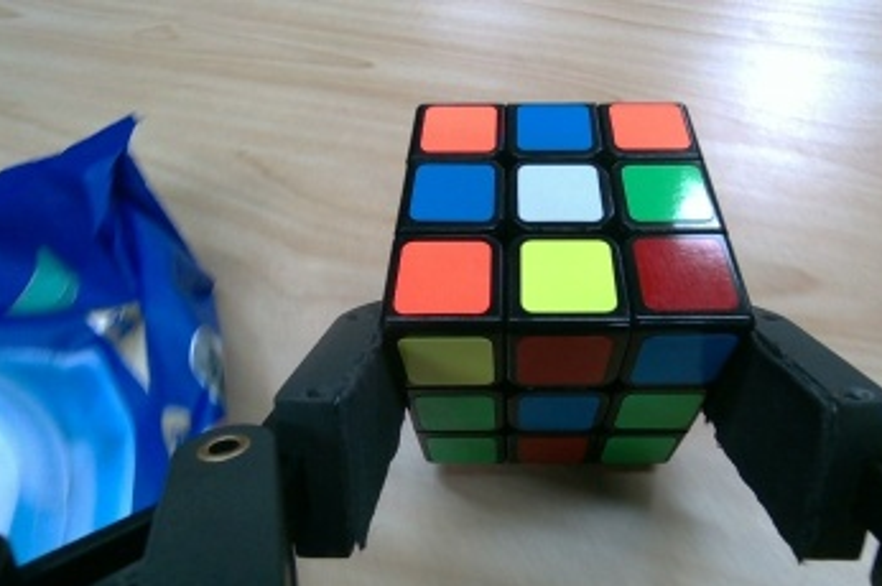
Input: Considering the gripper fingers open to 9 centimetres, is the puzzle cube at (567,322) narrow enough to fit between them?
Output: yes
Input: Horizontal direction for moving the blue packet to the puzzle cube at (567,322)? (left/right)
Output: right
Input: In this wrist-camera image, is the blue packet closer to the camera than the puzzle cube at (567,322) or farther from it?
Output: farther
